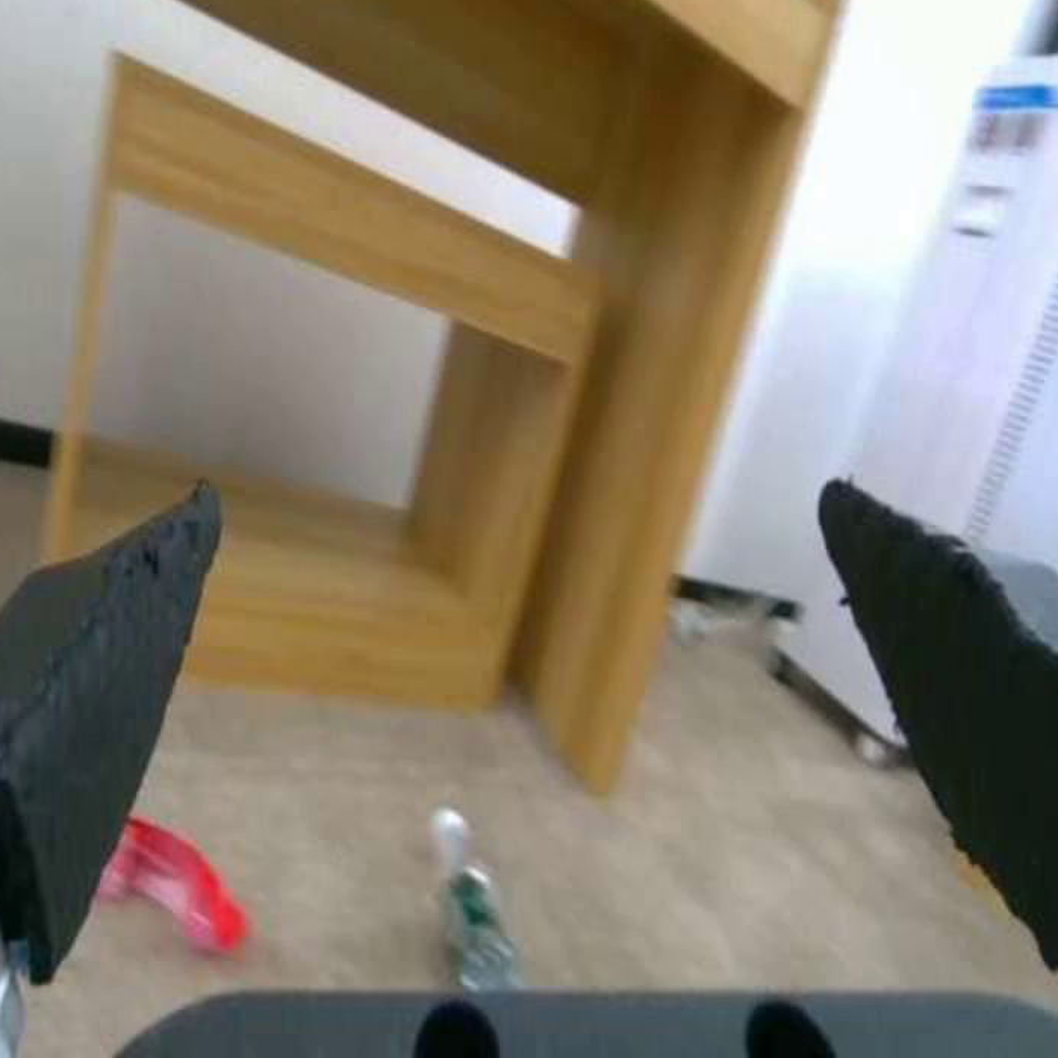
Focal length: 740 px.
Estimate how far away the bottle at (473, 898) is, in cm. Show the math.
Real size ≈ 4.8 cm
Opposite edges: (442, 906), (495, 894)
Size in pixels = √((495 - 442)² + (906 - 894)²) = 54 px
Depth = focal length × real size / size in pixels = 740 × 4.8 / 54 = 65.8 cm
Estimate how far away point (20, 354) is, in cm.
112.1
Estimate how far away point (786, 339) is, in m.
1.77
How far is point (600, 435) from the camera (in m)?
1.01
